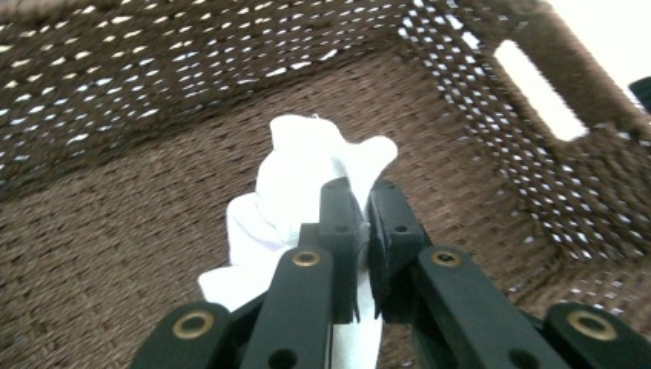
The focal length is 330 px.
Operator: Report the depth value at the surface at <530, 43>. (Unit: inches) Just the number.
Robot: 8.2
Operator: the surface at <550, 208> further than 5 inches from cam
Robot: Yes.
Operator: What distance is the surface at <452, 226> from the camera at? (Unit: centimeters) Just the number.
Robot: 26.8
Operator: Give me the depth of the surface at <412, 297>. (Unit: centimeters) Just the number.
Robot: 8.0
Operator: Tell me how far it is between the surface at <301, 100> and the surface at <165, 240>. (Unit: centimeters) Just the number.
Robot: 15.1
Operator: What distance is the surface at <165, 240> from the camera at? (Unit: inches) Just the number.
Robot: 9.1
